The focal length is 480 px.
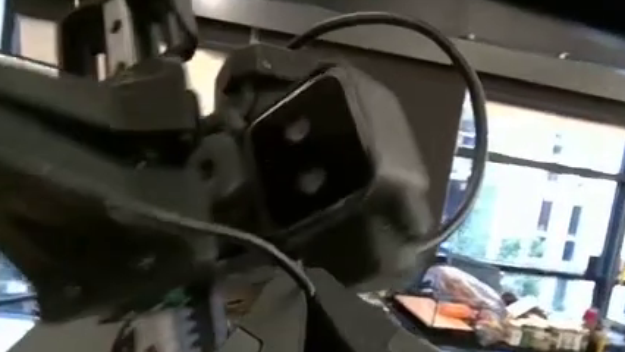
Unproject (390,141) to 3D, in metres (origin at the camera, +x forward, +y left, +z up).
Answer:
(0.156, -0.025, 0.011)

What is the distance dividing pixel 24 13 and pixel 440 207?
124.75 inches

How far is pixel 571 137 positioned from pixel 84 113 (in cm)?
428.8

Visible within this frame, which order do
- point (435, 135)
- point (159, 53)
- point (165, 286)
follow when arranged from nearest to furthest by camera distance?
point (165, 286) < point (159, 53) < point (435, 135)

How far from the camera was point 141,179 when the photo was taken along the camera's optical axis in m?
0.123

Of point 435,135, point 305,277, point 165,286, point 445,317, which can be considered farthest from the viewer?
point 435,135

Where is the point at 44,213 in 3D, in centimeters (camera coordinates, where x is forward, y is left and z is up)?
(11.2, 6.7, -0.9)

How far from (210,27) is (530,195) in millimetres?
2752

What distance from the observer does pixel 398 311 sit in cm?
243.7

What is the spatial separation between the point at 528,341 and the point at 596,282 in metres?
2.282

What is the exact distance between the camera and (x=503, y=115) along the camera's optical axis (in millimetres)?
3779

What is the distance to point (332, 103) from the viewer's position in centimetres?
15.3

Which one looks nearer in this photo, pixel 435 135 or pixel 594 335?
pixel 594 335

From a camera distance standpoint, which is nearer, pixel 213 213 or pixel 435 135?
pixel 213 213

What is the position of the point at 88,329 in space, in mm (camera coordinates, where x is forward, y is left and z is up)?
(1088, 549, -376)

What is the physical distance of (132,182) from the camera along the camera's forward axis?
0.120 meters

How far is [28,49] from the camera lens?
9.517ft

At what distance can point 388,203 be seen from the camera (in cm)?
14.5

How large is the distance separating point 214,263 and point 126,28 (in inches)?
4.34

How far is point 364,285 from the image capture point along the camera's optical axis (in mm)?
149

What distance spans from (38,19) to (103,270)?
3426mm

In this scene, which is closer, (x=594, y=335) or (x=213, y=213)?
(x=213, y=213)

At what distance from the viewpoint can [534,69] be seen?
3693 mm
